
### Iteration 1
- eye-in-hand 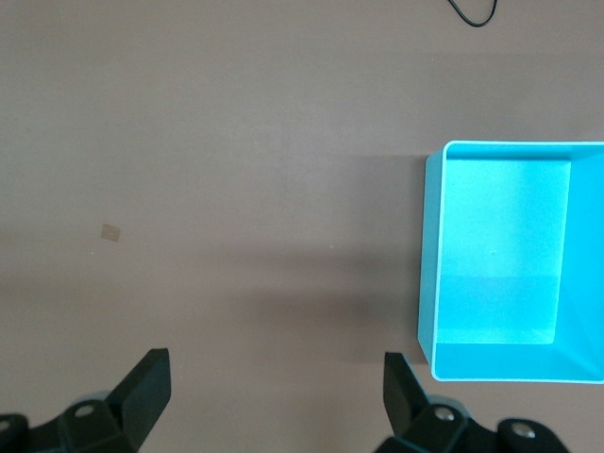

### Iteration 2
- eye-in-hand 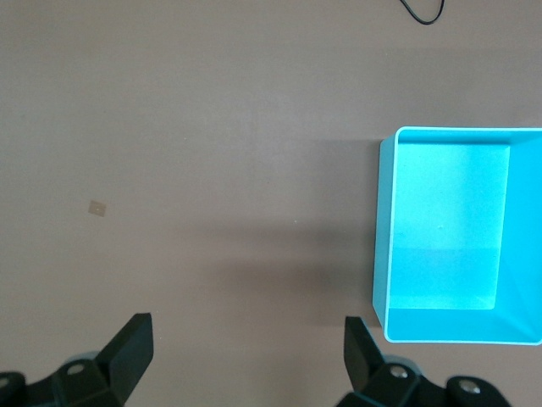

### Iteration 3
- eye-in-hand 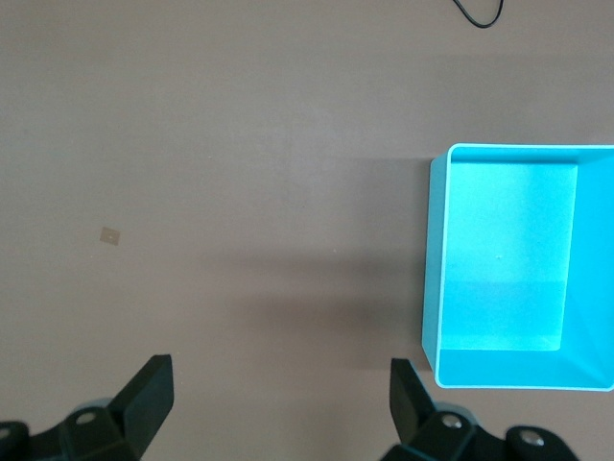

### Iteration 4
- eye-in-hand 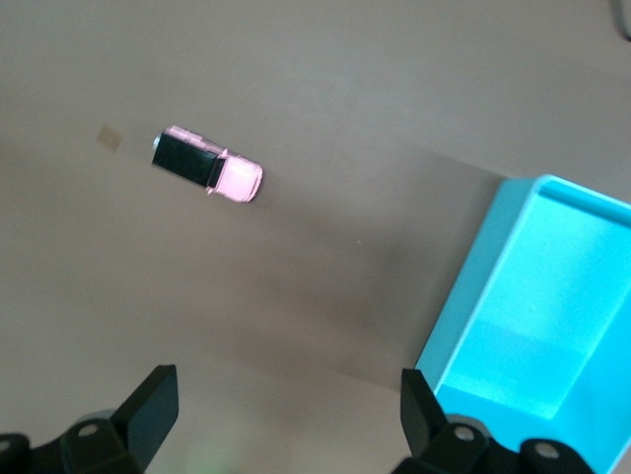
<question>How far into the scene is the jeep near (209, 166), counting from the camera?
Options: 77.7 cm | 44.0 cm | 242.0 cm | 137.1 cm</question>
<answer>44.0 cm</answer>
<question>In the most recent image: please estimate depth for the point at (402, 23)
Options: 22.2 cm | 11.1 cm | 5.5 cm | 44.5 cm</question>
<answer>44.5 cm</answer>
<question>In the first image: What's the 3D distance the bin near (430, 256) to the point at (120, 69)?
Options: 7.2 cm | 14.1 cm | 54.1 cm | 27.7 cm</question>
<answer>54.1 cm</answer>
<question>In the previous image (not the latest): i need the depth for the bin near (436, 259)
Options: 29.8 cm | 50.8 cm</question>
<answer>50.8 cm</answer>
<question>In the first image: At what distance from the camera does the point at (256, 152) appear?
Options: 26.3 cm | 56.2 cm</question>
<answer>56.2 cm</answer>
